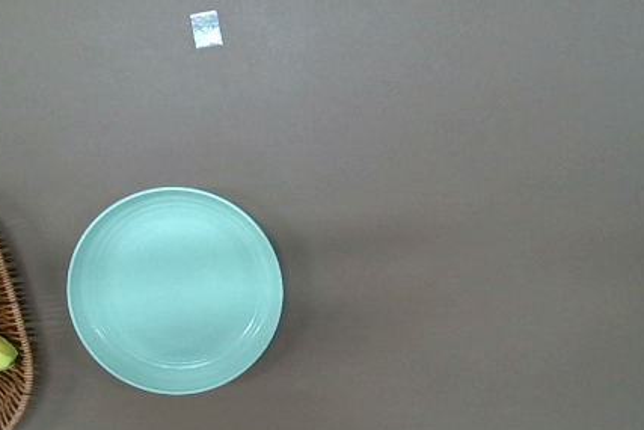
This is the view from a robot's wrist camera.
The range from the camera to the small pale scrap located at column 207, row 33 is 0.52 m.
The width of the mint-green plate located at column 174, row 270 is 0.20 m.
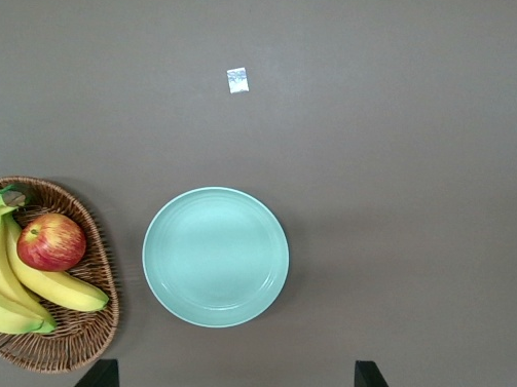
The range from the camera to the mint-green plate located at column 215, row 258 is 0.56 m.
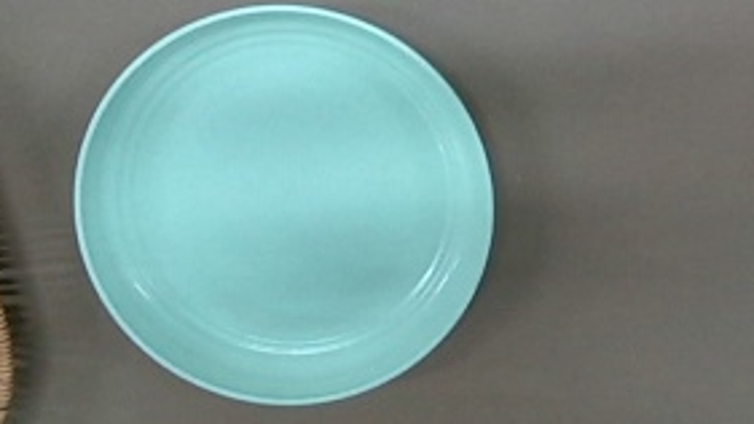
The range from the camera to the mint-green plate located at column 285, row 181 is 0.51 m.
